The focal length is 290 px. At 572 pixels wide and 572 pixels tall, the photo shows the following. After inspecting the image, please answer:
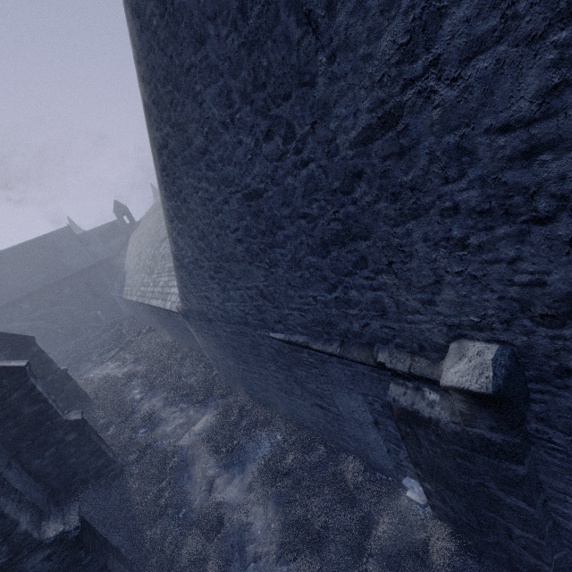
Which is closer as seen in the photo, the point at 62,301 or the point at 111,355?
the point at 111,355

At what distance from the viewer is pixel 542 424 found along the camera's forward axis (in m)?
2.22

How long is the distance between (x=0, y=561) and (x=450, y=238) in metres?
6.05

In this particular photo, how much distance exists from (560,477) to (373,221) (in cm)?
261

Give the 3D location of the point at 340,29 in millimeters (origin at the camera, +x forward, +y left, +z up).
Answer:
(1857, -351, 1663)

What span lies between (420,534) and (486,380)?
3243mm

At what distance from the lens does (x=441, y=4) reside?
1434 millimetres

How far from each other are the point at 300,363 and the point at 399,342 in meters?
2.23

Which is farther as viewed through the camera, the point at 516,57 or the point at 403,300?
the point at 403,300

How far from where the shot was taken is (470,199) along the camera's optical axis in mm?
1784

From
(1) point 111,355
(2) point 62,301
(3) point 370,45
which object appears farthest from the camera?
(2) point 62,301

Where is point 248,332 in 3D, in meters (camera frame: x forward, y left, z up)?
(5.74, 0.74, -0.92)

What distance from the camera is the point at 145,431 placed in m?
9.41

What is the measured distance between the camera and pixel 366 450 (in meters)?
4.85

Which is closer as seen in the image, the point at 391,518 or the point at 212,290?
the point at 391,518

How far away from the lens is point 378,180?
7.23ft

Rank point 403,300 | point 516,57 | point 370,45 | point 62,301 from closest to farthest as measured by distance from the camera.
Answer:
point 516,57, point 370,45, point 403,300, point 62,301

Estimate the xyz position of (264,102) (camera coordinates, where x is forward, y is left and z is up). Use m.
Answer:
(2.65, 0.19, 1.70)

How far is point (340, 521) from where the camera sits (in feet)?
13.9

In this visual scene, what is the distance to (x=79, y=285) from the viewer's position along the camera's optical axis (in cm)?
3750

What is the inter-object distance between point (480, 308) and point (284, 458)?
17.3 feet

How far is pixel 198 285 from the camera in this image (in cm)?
630

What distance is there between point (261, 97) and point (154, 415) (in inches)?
419
